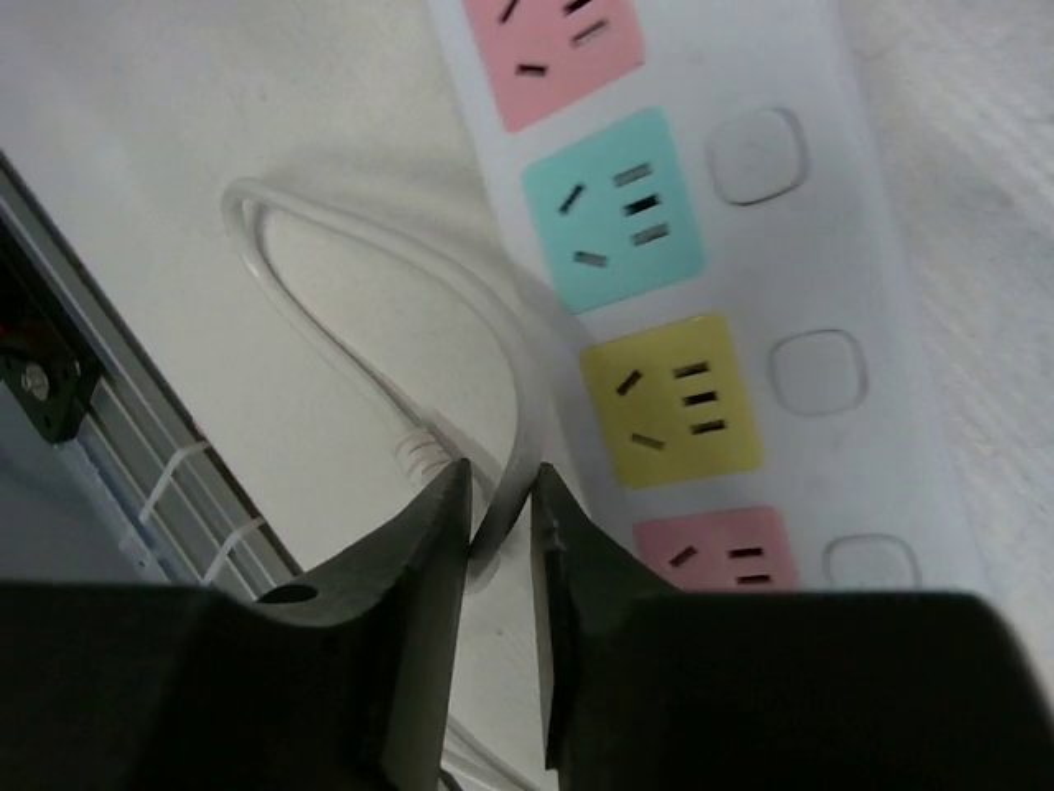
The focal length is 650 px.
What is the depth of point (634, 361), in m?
0.142
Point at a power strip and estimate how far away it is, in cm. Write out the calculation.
Pixel: (679, 157)
Opposite edges: (545, 340), (900, 245)
Apparent size = sqrt((900 - 545)**2 + (340 - 245)**2) = 367 px
True size ~ 7.3 cm
Depth = focal length * true size / apparent size = 650 * 7.3 / 367 = 12.9 cm
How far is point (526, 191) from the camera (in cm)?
14.3
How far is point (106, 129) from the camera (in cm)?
26.0
